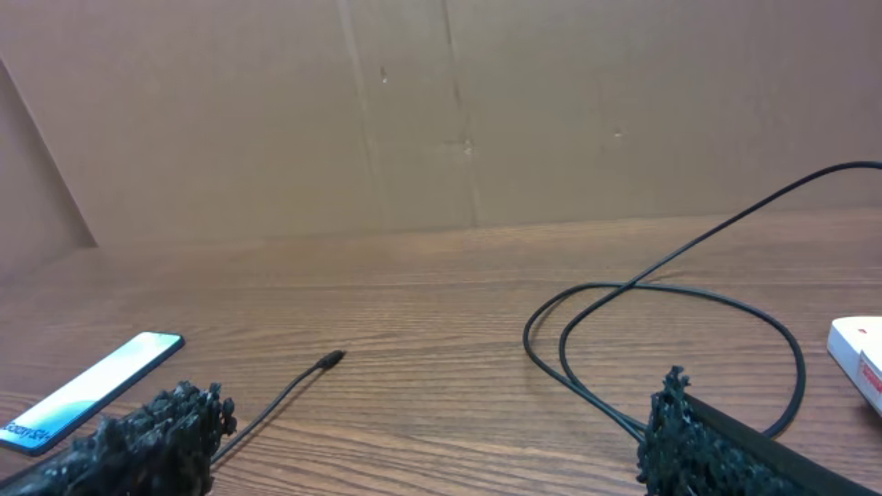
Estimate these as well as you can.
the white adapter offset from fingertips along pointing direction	187 millimeters
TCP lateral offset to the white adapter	right 291 millimeters
